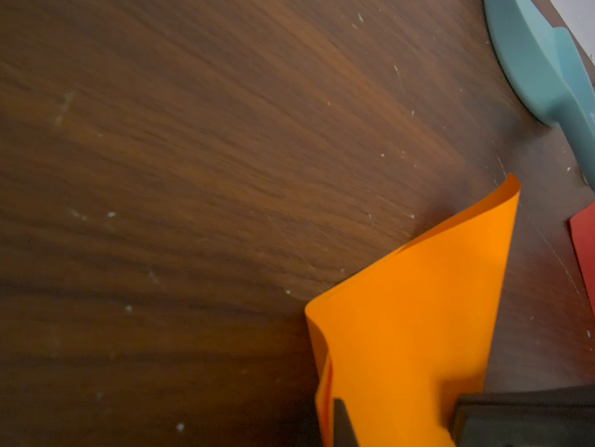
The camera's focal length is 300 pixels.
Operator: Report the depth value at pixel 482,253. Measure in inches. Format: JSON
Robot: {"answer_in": 5.2}
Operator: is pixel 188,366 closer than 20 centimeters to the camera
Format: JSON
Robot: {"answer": true}
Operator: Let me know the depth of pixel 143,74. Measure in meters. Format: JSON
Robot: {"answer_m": 0.094}
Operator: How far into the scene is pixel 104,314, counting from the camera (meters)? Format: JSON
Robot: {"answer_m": 0.078}
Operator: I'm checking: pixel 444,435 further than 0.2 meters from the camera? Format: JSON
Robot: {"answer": false}
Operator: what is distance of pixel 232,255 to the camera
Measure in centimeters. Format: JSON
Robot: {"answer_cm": 9.5}
